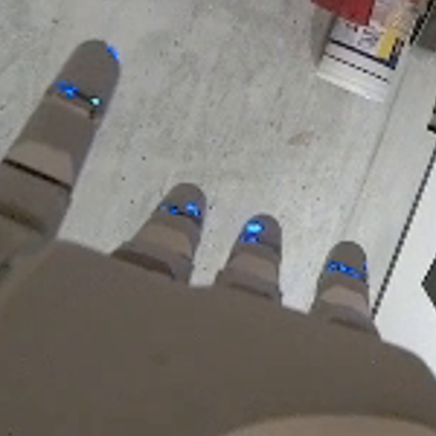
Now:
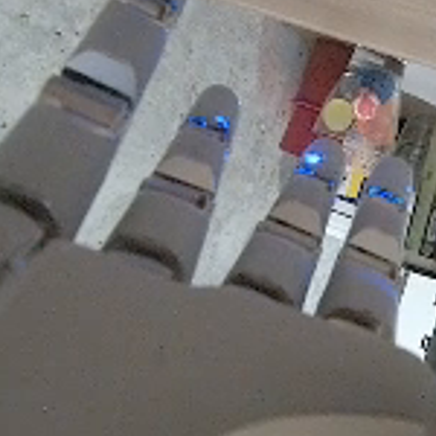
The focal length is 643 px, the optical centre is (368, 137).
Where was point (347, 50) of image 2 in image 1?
out of view
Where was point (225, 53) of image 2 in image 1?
out of view
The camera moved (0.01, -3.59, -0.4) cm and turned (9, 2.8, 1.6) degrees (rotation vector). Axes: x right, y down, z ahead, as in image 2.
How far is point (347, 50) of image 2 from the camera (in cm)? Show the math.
Match in image 1: out of view, so can't triangulate
Depth by eye ≈ 72.5 cm
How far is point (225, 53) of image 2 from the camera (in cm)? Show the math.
Match in image 1: out of view, so can't triangulate
Depth by eye ≈ 61.3 cm
